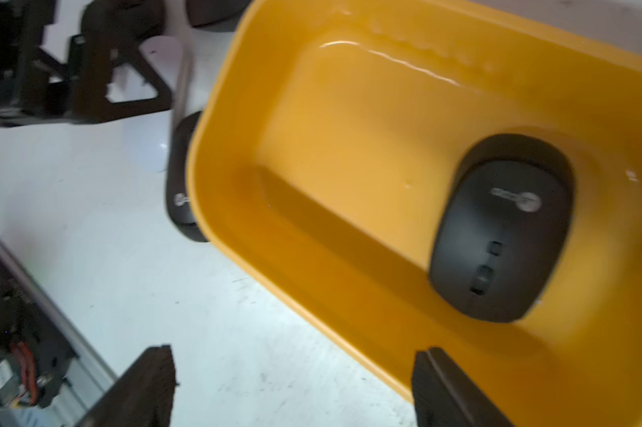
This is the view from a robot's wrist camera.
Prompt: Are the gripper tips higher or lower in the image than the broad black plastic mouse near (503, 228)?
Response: lower

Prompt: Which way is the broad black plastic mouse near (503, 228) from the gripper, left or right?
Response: right

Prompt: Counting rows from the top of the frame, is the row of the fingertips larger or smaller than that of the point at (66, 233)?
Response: larger

